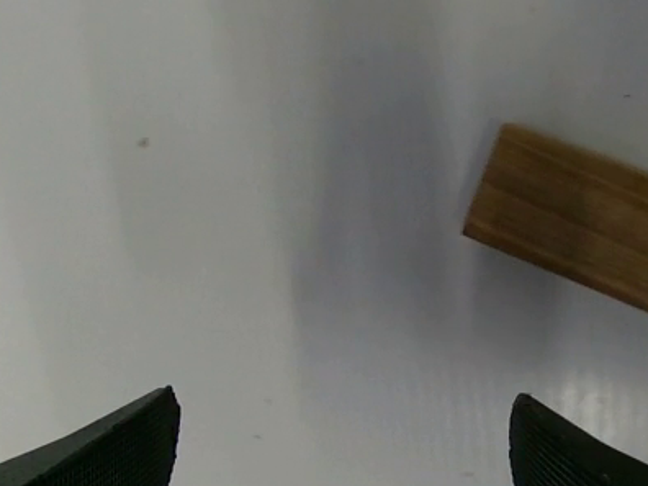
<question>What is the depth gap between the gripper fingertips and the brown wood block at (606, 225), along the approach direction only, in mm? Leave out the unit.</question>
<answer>38</answer>
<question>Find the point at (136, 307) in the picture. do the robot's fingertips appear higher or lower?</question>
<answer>Lower</answer>
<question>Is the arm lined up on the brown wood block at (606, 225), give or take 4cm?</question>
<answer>No</answer>
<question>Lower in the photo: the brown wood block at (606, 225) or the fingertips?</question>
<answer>The fingertips</answer>
